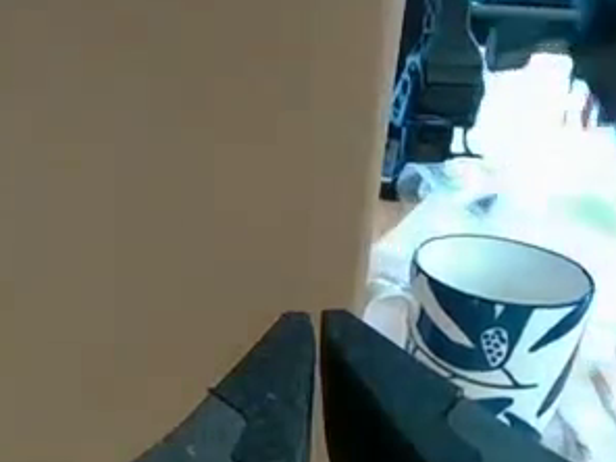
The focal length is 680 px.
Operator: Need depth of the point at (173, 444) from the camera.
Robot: 6.2 centimetres
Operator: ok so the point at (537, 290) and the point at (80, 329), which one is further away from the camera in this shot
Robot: the point at (537, 290)
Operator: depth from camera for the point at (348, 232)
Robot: 15.1 centimetres
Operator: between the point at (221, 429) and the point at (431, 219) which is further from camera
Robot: the point at (431, 219)
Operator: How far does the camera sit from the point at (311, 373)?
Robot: 8.0 centimetres
